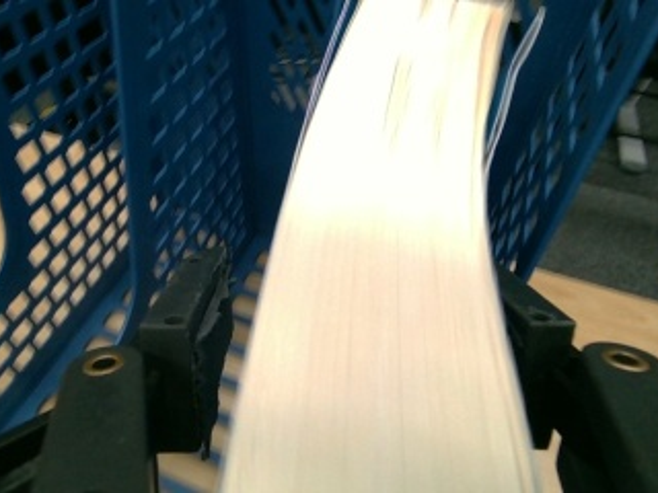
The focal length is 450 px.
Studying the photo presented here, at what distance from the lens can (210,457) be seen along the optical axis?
274 mm

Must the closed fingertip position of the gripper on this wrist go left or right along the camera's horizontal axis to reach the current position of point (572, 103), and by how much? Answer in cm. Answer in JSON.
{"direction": "right", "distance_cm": 9.0}

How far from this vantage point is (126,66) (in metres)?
0.167

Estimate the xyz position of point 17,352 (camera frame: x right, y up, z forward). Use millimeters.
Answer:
(-192, -66, 261)

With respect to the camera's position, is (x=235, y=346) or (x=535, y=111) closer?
(x=535, y=111)

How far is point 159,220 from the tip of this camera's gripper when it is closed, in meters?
0.145

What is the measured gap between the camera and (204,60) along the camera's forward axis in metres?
0.221

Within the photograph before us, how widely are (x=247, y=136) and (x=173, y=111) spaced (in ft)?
0.282

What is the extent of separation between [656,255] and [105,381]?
157.7cm

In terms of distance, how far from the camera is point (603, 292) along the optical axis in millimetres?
379

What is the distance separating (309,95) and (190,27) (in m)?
0.084

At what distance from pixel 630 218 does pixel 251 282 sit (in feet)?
4.732

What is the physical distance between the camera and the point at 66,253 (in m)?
0.281

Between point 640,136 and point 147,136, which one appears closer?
point 147,136

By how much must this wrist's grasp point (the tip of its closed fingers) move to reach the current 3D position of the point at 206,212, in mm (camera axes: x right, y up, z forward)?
(-78, 28, 165)

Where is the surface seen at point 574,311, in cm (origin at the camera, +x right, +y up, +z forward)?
(19.3, -5.1, 36.6)

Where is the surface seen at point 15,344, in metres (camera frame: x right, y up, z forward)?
(-0.192, -0.060, 0.259)

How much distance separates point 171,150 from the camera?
0.219m

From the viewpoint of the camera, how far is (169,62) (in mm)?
197

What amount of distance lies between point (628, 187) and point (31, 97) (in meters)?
1.706

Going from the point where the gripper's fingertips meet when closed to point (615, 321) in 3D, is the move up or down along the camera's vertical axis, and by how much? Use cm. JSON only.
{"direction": "down", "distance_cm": 5.2}

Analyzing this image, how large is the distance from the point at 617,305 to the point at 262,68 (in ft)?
1.077

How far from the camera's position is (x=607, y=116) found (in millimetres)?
134

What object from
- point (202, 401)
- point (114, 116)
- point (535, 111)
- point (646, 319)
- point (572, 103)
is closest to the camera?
point (202, 401)

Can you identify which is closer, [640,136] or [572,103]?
[572,103]

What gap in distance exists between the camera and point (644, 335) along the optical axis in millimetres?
357

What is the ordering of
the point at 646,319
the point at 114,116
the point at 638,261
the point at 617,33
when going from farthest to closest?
the point at 638,261 > the point at 646,319 > the point at 114,116 > the point at 617,33
